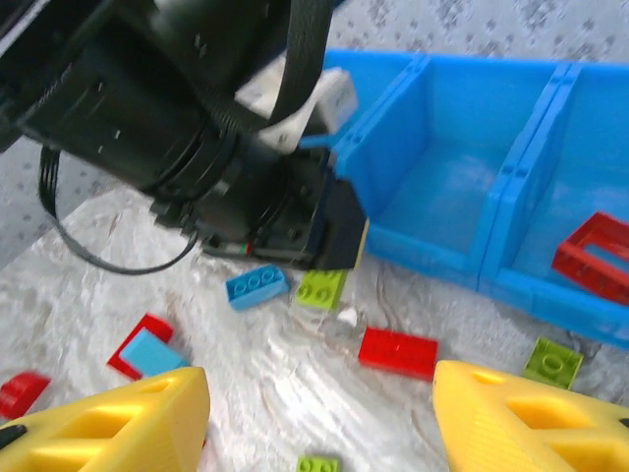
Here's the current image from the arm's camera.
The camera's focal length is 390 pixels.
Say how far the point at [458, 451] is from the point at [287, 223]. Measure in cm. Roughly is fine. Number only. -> 13
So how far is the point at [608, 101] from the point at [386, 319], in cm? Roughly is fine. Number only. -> 30
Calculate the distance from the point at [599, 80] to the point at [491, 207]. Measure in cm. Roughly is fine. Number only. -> 19
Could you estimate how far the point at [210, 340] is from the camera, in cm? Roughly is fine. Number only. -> 40
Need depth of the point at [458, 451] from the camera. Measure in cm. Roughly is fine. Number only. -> 8
